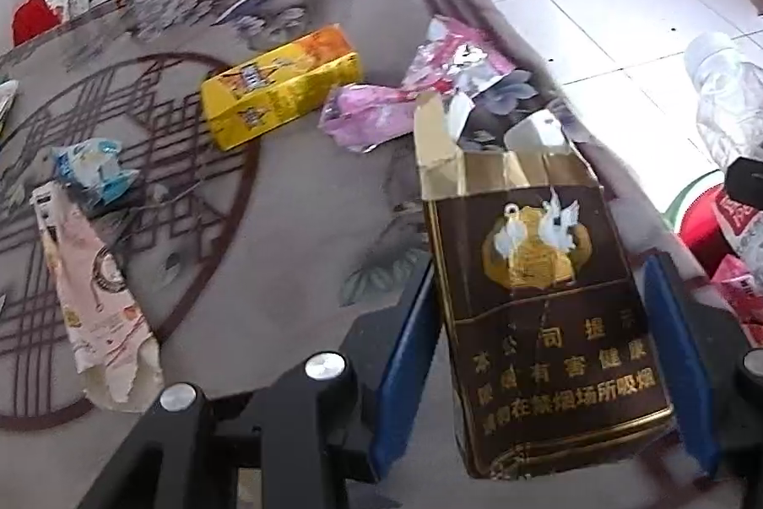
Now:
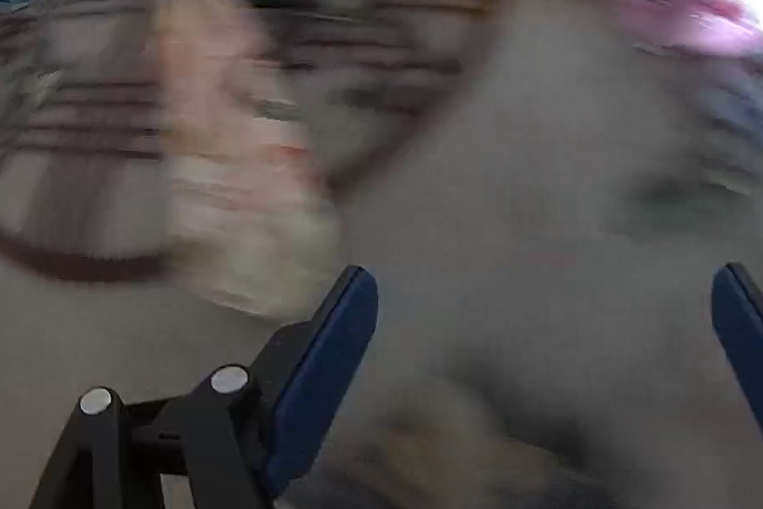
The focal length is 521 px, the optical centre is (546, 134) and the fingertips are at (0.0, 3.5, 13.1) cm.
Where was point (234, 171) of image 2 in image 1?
[112, 330]
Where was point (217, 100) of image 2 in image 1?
[95, 287]
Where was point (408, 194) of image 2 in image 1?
[212, 316]
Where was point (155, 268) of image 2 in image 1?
[88, 404]
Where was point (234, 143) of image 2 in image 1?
[110, 312]
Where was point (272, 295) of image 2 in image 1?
[144, 397]
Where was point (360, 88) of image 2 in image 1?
[178, 251]
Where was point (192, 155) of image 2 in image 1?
[79, 328]
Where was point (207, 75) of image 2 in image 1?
[83, 273]
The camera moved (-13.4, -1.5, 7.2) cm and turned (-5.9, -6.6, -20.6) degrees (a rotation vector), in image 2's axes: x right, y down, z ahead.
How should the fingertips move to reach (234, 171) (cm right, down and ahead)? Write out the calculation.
Same point in image 1: (112, 330)
Lens distortion: too large to triangulate
Depth ~ 16.7 cm
Right of the camera ~ -11.5 cm
Down from the camera ~ 1.4 cm
From the fingertips = (right, down, depth) - fingertips = (-11.5, 1.4, 16.7) - (0.0, 3.5, 13.1) = (-11.5, -2.1, 3.6) cm
If I closed now, would that point be between the fingertips? no
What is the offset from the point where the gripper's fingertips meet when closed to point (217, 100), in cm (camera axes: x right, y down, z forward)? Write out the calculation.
Same point in image 1: (95, 287)
Lens distortion: too large to triangulate
Depth ~ 17.7 cm
Right of the camera ~ -13.1 cm
Down from the camera ~ -1.4 cm
From the fingertips = (right, down, depth) - fingertips = (-13.1, -1.4, 17.7) - (0.0, 3.5, 13.1) = (-13.1, -4.9, 4.6) cm
If I closed now, would that point be between the fingertips? no
